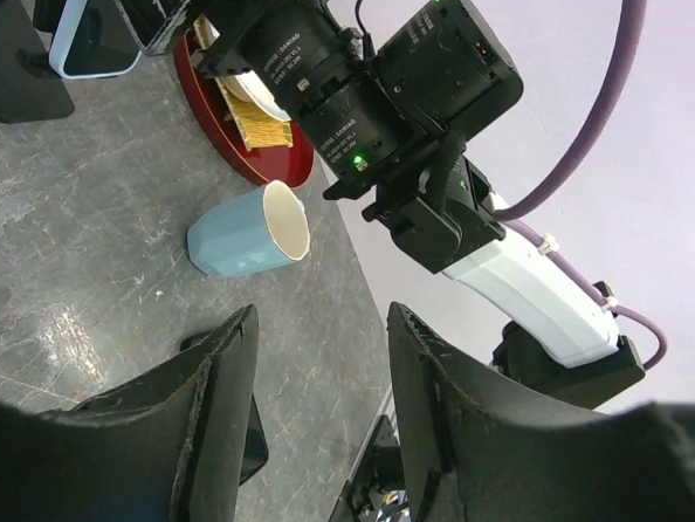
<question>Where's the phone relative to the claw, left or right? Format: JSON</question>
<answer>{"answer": "left"}</answer>
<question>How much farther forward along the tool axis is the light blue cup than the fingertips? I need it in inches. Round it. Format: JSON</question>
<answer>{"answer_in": 8}</answer>
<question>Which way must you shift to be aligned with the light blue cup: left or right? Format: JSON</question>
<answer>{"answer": "left"}</answer>
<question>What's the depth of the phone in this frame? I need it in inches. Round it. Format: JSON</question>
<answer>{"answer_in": 12}</answer>
